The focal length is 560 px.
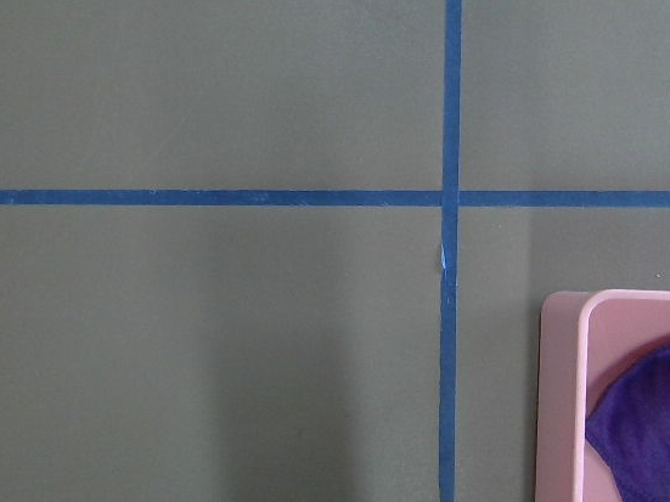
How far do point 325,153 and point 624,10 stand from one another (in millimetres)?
205

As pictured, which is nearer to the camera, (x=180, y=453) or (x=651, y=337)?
(x=651, y=337)

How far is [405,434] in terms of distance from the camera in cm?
35.7

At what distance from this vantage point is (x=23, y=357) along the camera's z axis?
383 millimetres

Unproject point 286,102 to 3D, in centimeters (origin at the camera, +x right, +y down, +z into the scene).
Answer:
(-3.1, -9.5, 36.2)

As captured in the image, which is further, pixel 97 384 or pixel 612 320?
pixel 97 384

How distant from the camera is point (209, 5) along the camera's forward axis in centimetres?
36.6

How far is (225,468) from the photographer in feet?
1.212

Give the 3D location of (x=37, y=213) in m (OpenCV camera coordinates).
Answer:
(-0.197, -0.025, 0.380)

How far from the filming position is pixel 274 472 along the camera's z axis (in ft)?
1.201

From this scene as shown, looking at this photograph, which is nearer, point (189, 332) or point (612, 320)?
point (612, 320)

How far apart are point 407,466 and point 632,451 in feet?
0.443

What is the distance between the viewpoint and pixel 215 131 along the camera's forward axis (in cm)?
36.7

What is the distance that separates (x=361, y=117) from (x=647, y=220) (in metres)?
0.189

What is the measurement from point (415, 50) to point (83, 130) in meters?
0.222

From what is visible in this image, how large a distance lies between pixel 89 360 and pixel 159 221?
0.103m

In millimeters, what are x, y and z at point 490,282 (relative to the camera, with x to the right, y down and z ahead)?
(98, 20, 350)

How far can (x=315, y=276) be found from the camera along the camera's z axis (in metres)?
0.362

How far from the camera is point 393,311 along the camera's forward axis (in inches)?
14.06

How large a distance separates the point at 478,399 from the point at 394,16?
24.8cm

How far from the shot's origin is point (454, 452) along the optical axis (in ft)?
1.163
